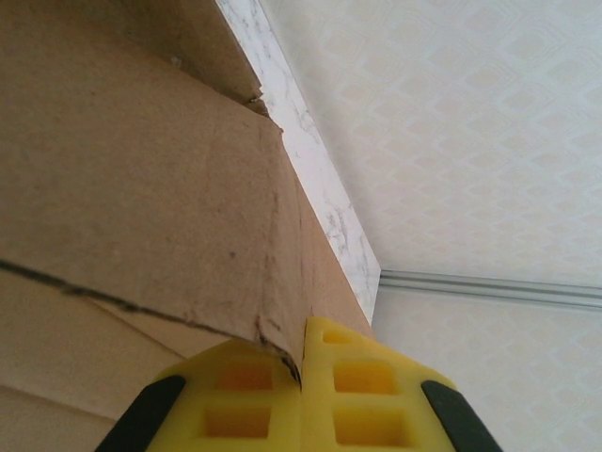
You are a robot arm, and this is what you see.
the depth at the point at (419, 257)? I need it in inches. 29.6 inches
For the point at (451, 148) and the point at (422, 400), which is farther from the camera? The point at (451, 148)
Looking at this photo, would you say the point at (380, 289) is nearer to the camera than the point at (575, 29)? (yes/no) No
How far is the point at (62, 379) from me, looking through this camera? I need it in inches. 7.3 inches
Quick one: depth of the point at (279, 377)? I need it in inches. 2.6 inches
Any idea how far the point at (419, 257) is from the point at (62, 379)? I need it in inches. 26.5 inches
